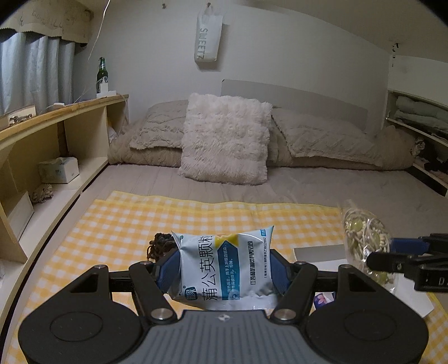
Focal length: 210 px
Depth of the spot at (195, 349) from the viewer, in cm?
4.5
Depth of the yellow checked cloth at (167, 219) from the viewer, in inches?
22.9
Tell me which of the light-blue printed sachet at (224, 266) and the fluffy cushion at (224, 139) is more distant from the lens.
fluffy cushion
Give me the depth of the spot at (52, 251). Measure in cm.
37.7
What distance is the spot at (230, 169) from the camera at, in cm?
78.1
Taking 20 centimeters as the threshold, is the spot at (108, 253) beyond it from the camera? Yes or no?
Yes.
